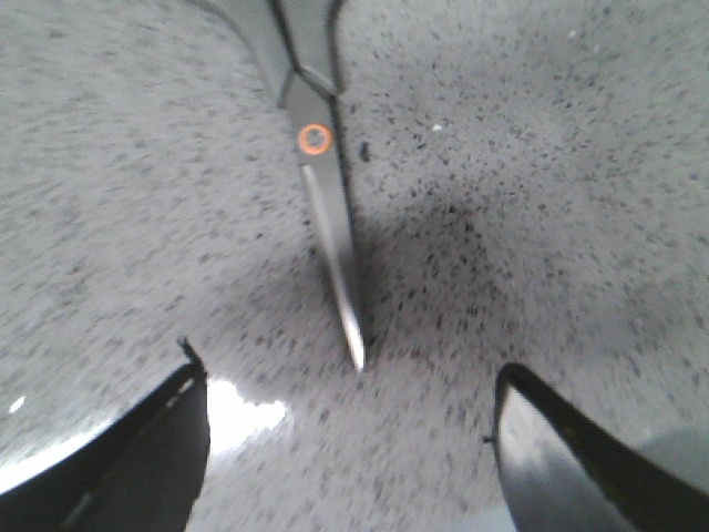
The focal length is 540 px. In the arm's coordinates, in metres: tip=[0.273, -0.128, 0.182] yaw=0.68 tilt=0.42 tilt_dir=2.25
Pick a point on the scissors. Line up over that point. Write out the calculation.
Scissors: pixel (286, 32)
Going straight down, the gripper lands at: (359, 356)
Gap right in the picture ≈ -0.023 m
Gap up in the picture ≈ 0.115 m
Picture right, in the arm's axes = (cos(yaw), sin(yaw)) = (cos(0.68), sin(0.68)) = (0.778, 0.629)
Picture up, in the arm's axes = (-sin(yaw), cos(yaw)) = (-0.629, 0.778)
Move = gap right × picture right + gap up × picture up = -0.023 × (0.778, 0.629) + 0.115 × (-0.629, 0.778) = (-0.090, 0.075) m
Goal = tip + move = (0.273, -0.128) + (-0.090, 0.075) = (0.183, -0.053) m
Distance to move = √((-0.090)² + 0.075²) = 0.117 m
Lined up before the move (within 0.02 m)? 0.117 ≥ 0.02, so no
